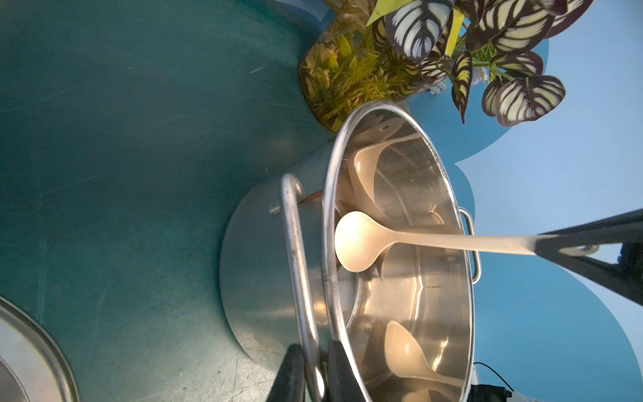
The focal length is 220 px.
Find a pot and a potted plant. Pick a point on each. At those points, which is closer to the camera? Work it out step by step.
Pot: pixel (414, 289), depth ≈ 31.8 cm
Potted plant: pixel (373, 41), depth ≈ 28.4 cm
Compare the depths: 28.4 < 31.8
Answer: potted plant
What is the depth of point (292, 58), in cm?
35.6
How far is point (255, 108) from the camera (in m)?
0.29
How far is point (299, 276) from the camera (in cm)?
10.3
